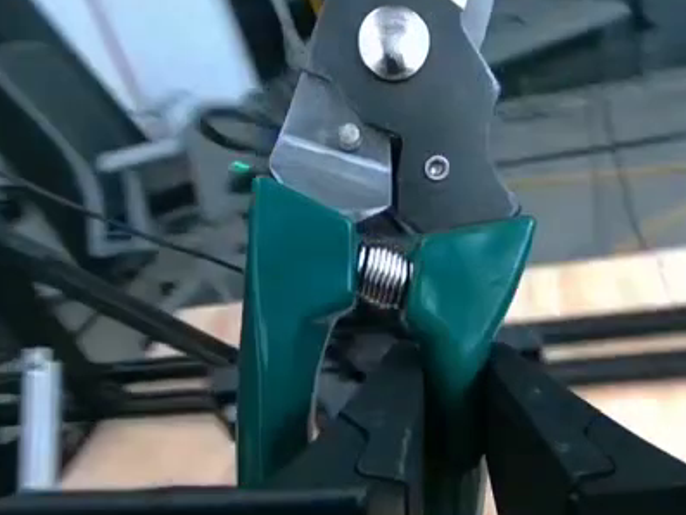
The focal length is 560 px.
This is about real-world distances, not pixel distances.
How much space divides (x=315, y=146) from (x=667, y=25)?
3.890 m

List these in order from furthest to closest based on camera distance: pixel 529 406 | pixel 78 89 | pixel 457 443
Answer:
1. pixel 78 89
2. pixel 457 443
3. pixel 529 406

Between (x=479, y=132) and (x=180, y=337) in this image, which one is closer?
(x=479, y=132)

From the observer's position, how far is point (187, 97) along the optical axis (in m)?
3.578

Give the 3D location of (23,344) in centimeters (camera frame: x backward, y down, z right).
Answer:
(-58.6, 8.7, -31.5)

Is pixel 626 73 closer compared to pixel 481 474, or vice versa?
pixel 481 474

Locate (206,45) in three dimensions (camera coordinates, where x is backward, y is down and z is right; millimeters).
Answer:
(-3440, -1254, -797)

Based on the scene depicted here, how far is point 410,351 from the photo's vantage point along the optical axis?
0.099 m

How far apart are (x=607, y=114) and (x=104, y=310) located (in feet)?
10.532

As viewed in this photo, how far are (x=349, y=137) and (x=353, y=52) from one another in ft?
0.048

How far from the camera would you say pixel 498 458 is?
0.084 m

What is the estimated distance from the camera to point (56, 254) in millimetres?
549

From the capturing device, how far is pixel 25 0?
2890mm

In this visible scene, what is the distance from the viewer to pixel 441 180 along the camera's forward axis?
0.315 feet

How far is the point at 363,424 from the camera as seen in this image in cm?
7.1

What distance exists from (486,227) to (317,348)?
3.6 cm

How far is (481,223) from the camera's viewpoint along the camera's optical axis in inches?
3.74

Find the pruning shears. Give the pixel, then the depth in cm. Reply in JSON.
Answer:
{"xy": [386, 184], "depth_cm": 9.8}
